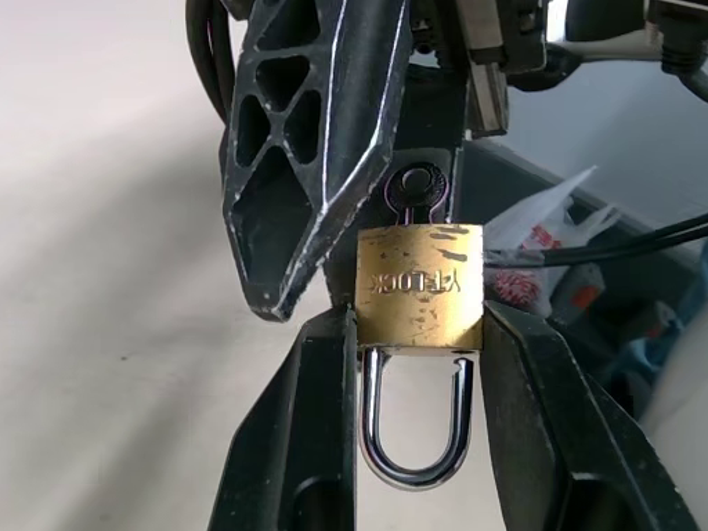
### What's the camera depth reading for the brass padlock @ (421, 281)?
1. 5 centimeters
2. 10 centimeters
2.

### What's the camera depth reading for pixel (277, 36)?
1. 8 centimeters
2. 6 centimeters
1.

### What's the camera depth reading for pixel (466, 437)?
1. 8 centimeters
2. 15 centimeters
1.

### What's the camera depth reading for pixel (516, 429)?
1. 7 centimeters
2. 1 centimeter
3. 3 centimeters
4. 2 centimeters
1.

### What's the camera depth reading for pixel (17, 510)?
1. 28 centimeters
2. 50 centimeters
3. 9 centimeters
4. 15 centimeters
4.

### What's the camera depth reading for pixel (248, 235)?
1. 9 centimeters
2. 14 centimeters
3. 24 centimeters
1.

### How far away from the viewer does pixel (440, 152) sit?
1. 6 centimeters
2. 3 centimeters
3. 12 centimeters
3.

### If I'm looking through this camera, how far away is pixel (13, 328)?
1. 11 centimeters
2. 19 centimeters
2.

